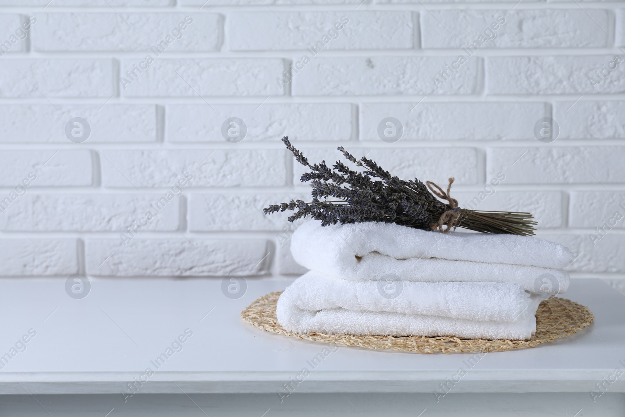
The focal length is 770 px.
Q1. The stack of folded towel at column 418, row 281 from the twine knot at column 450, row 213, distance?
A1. 9.4cm

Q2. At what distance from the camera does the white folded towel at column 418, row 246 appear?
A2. 78.7cm

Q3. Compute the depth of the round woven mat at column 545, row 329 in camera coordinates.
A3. 80.4cm

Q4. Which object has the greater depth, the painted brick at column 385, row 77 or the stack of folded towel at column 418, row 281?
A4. The painted brick

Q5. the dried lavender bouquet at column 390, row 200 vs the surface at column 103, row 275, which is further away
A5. The surface at column 103, row 275

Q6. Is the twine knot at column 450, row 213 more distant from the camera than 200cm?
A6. No

